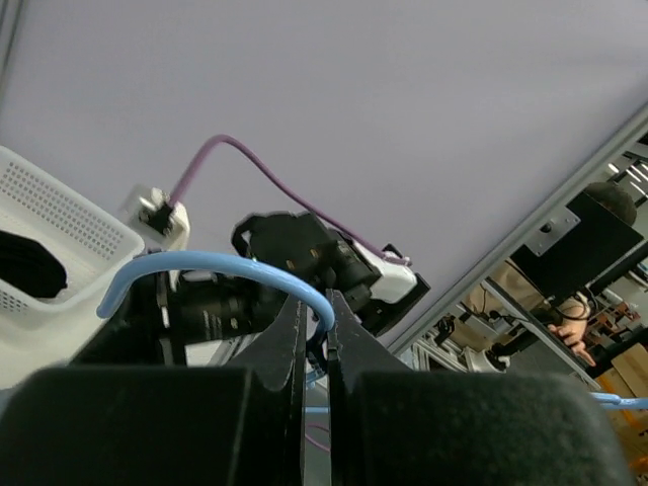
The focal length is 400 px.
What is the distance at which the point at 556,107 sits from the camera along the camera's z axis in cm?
68.0

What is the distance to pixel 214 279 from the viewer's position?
1.121 ft

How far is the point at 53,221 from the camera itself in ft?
2.583

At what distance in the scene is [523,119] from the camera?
69.6 cm

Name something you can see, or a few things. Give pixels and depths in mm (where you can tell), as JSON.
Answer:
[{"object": "light-blue wire hanger", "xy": [203, 262]}, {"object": "skirt", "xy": [22, 266], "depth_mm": 613}]

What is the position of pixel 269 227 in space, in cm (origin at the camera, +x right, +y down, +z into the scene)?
(-4.4, -1.5, 30.9)

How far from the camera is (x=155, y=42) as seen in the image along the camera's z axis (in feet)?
2.407

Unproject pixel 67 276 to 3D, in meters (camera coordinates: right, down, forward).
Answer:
(-0.489, 0.057, 0.740)

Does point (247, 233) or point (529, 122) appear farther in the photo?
point (529, 122)

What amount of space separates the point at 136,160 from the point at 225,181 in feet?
0.657

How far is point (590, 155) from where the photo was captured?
0.702 m

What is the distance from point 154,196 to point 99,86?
643mm

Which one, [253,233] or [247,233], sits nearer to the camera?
[253,233]

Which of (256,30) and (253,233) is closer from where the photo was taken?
(253,233)

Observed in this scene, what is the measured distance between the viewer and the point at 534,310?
1.040 meters

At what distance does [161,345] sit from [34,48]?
791 millimetres

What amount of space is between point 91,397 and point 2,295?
698 millimetres

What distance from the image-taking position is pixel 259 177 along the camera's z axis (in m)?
0.811
